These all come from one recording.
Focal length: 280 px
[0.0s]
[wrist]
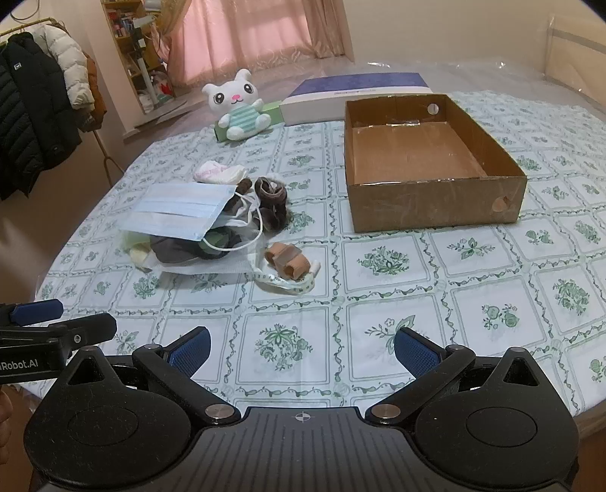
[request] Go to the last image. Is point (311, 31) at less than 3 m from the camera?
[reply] Yes.
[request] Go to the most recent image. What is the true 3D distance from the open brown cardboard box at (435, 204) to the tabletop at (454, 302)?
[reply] 0.112 m.
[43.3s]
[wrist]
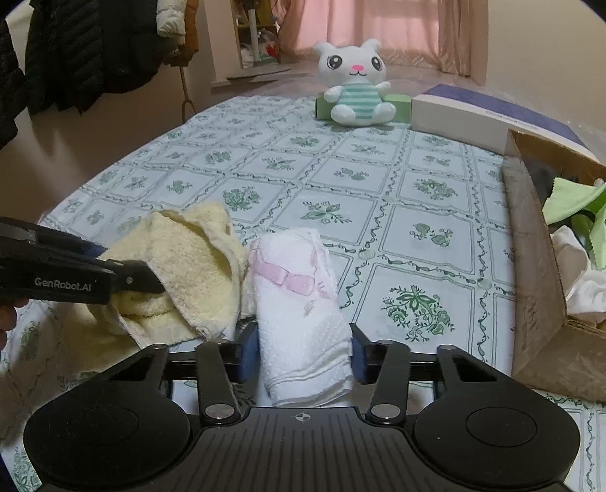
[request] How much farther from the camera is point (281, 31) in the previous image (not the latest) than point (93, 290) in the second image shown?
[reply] 1.463 m.
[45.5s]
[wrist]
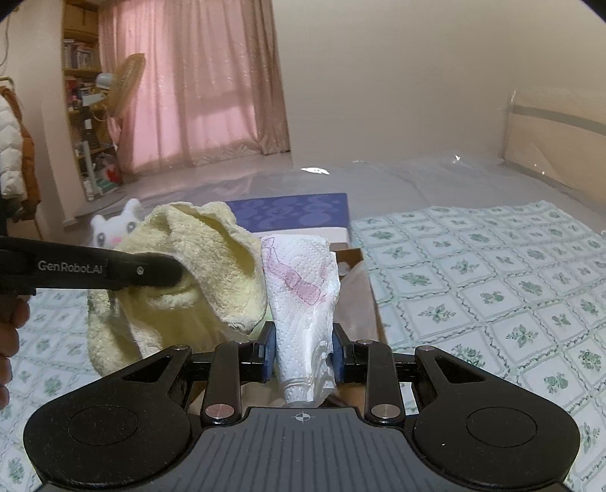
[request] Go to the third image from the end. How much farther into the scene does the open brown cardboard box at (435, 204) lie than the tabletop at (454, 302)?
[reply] 0.050 m.
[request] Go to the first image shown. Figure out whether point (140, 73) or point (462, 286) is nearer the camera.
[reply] Point (462, 286).
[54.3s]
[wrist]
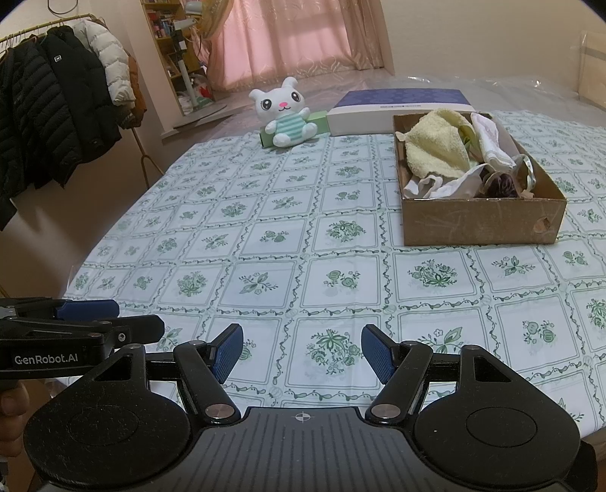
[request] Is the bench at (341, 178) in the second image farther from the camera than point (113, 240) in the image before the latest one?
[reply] No.
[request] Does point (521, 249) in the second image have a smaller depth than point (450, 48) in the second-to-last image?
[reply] Yes.
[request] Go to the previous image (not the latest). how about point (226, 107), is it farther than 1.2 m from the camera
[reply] Yes.
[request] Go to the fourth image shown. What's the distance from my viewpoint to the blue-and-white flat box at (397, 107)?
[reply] 0.560 m.
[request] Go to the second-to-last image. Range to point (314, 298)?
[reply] 0.142 m.
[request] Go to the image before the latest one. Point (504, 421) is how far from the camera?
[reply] 0.044 m.
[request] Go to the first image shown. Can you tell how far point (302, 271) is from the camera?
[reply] 0.295 m.
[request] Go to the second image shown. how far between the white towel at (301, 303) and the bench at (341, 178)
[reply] 0.215 m.
